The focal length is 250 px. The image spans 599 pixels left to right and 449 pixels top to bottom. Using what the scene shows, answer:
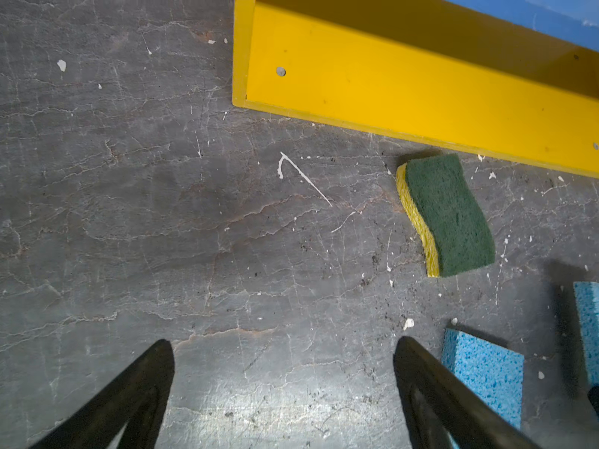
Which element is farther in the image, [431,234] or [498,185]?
[498,185]

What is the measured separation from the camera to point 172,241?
205mm

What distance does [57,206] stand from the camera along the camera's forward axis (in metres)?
0.19

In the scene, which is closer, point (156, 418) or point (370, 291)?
point (156, 418)

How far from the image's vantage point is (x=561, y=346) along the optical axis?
296 millimetres

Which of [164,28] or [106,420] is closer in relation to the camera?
[106,420]

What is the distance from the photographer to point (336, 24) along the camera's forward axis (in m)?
0.27

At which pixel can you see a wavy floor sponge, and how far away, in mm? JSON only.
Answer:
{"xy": [447, 215], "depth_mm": 255}

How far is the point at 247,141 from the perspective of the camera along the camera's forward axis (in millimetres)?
235

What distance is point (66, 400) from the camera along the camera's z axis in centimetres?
17.1

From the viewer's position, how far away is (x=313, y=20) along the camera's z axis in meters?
0.26

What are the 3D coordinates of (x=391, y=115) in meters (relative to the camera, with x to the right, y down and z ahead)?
(0.097, -0.110, 0.271)

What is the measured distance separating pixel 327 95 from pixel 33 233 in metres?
0.27

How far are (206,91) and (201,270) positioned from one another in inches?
6.20

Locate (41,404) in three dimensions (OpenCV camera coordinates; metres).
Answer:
(-0.178, 0.116, 0.167)

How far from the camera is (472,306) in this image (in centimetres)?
27.4

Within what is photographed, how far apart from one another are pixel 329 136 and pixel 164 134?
0.16 metres

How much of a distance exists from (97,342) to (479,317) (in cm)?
34.7
